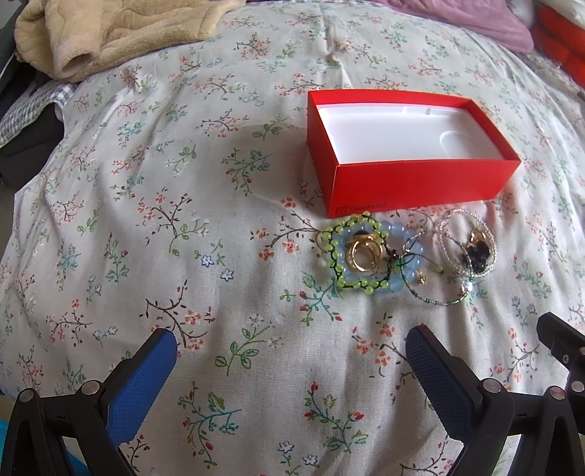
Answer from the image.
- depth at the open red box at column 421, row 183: 18 cm
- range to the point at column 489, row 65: 31 cm
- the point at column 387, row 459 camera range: 12 cm
